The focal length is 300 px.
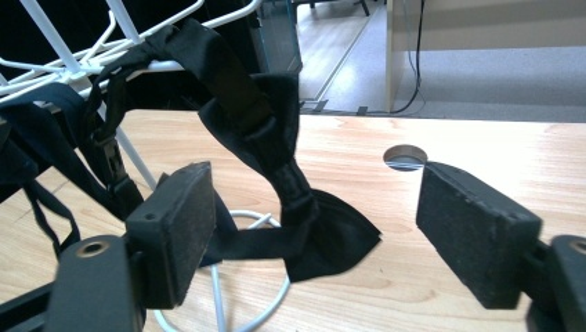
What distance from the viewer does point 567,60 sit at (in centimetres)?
161.2

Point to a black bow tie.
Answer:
[304,208]

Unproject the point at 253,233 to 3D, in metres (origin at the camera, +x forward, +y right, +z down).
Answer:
(0.132, -0.017, 0.030)

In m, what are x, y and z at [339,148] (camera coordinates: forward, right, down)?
(0.392, 0.061, -0.022)

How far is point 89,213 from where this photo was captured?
38.7 cm

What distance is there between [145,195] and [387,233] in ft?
0.995

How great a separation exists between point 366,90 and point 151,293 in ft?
6.097

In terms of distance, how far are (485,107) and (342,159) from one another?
141.0 centimetres

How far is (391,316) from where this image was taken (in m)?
0.227

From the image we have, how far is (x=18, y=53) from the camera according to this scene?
0.943 meters

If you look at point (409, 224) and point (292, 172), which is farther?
point (409, 224)

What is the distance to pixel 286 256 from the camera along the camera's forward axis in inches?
5.03

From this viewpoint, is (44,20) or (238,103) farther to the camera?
(44,20)

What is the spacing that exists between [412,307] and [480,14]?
131.1 centimetres

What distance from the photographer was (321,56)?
7.700 feet

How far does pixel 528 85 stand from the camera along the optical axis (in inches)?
59.76

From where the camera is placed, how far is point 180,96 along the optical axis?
141.1 centimetres

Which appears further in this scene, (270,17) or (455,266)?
(270,17)
